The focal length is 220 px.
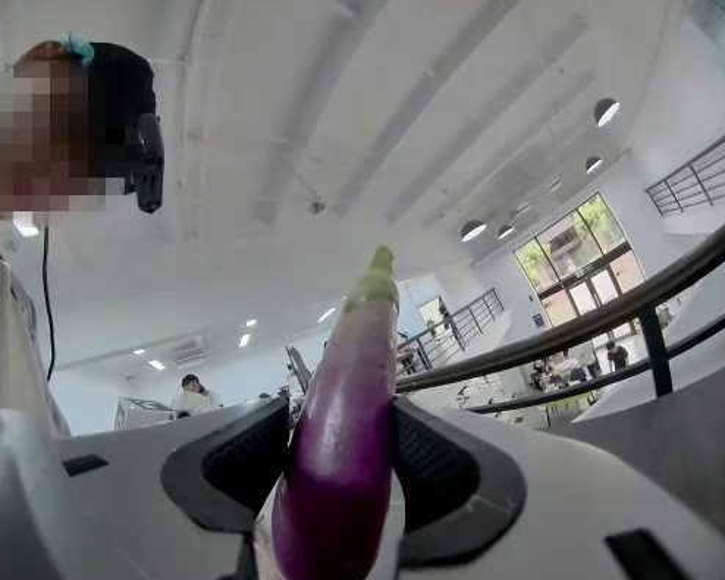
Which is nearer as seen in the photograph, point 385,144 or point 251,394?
point 385,144

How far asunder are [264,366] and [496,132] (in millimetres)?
8950

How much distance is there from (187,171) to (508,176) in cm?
642.6

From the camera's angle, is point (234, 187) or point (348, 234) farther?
point (348, 234)

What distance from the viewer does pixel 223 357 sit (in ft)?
20.935

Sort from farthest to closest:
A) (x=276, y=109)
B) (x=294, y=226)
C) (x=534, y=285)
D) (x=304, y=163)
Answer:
(x=534, y=285) → (x=294, y=226) → (x=304, y=163) → (x=276, y=109)

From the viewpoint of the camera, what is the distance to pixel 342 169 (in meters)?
3.244

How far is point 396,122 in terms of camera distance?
2810mm

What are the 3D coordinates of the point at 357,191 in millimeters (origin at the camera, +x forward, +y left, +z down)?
(3787, 73, -1756)

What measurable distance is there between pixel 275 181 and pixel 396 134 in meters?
1.888

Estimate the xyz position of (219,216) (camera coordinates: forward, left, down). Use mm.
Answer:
(2661, 1981, -1044)

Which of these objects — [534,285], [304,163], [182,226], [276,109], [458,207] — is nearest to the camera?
[276,109]

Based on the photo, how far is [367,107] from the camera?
2.404 m

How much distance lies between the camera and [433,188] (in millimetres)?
4417

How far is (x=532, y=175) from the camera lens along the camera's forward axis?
4866 millimetres

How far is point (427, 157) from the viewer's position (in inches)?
147.37

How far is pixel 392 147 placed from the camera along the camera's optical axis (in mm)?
3040

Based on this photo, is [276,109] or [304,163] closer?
[276,109]

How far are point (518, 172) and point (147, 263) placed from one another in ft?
25.214

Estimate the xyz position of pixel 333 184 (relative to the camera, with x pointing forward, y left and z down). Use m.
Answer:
(3.449, 0.451, -1.748)

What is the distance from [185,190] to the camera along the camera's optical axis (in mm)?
1834

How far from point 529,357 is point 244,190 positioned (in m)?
3.244

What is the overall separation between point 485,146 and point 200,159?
4.769 metres
